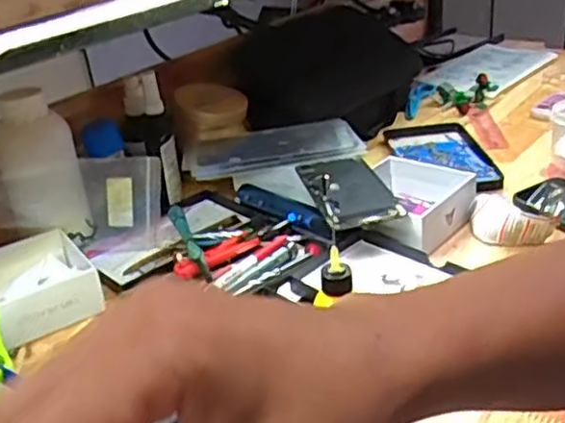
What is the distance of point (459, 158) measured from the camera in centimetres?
78.0

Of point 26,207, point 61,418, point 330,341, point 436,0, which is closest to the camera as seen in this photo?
point 61,418

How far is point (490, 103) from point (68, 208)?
22.21 inches

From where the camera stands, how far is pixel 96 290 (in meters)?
0.588

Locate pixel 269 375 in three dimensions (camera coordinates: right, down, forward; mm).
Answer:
(-3, 44, 185)

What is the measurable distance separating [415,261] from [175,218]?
234 millimetres

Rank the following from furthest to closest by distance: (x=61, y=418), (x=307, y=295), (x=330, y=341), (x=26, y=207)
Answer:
(x=26, y=207) > (x=307, y=295) > (x=330, y=341) > (x=61, y=418)

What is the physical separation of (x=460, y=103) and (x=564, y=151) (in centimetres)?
23.1

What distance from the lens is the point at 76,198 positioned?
25.84 inches

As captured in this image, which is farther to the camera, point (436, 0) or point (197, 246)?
point (436, 0)

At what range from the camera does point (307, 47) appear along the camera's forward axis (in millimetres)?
934

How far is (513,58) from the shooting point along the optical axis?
103.7 centimetres

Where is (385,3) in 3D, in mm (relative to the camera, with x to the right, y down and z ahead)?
(151, -306, 1009)

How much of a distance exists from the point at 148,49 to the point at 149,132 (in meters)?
0.146

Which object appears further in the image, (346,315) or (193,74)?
(193,74)

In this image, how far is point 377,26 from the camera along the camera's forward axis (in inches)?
38.03

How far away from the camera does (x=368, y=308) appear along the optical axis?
0.238 meters

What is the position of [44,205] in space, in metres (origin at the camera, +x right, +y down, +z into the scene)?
(-0.224, -0.006, 0.640)

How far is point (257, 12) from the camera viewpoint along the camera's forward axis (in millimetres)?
1271

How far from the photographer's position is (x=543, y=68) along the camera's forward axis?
39.67 inches

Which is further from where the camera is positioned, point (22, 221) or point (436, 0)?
point (436, 0)

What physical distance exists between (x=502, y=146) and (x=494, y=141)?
0.048 feet

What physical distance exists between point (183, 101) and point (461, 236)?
0.346 metres
